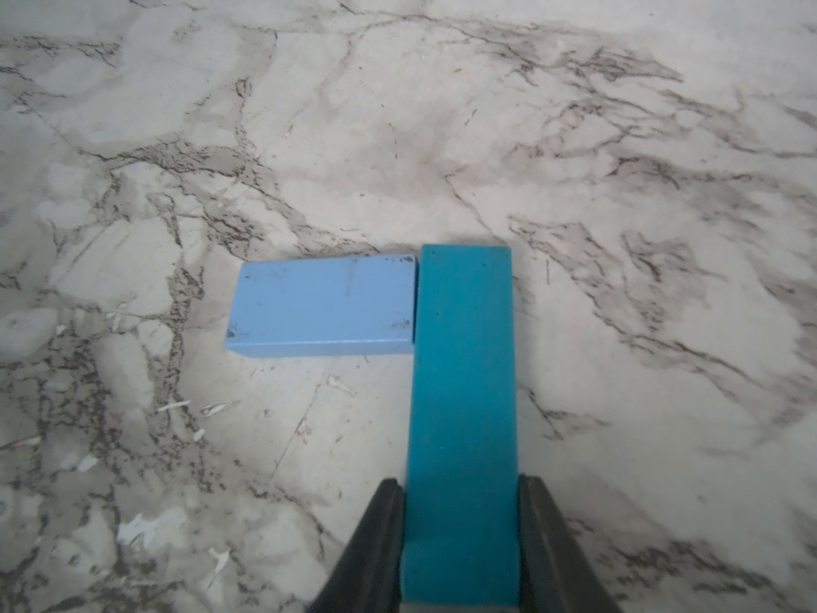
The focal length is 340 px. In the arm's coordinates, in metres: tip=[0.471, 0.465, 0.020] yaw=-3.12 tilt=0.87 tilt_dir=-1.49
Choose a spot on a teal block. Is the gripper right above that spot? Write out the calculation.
Teal block: at (461, 374)
Where the gripper would land: (453, 502)
Offset right in the image: about 0.003 m
Offset up in the image: about 0.031 m
Image right, in the arm's axes = (cos(yaw), sin(yaw)) = (cos(-3.12), sin(-3.12)) = (-1.000, -0.022)
Image up, in the arm's axes = (-sin(yaw), cos(yaw)) = (0.022, -1.000)
Move = offset right * image right + offset up * image up = 0.003 * (-1.000, -0.022) + 0.031 * (0.022, -1.000) = (-0.002, -0.031) m
Target = tip + move = (0.471, 0.465) + (-0.002, -0.031) = (0.469, 0.434) m
Distance to move = sqrt((-0.002)^2 + (-0.031)^2) = 0.031 m
Lined up (within 0.02 m)? 0.031 >= 0.02, so no
